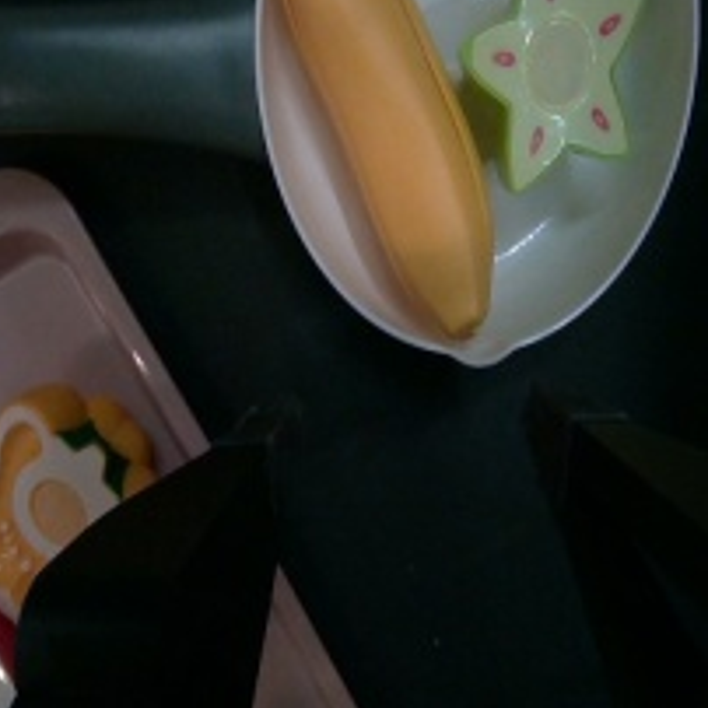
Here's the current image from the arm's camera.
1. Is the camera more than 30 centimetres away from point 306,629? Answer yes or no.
no
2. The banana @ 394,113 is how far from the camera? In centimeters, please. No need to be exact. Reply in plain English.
About 14 centimetres from the camera.
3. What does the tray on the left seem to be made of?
It seems to be made of smooth plastic.
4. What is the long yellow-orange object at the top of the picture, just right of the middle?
A toy banana
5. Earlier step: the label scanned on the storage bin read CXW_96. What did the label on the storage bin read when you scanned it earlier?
CXW_96
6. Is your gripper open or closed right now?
The gripper is open, with a clear gap between its fingers.
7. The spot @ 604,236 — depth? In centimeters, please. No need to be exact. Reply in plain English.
16 centimetres.
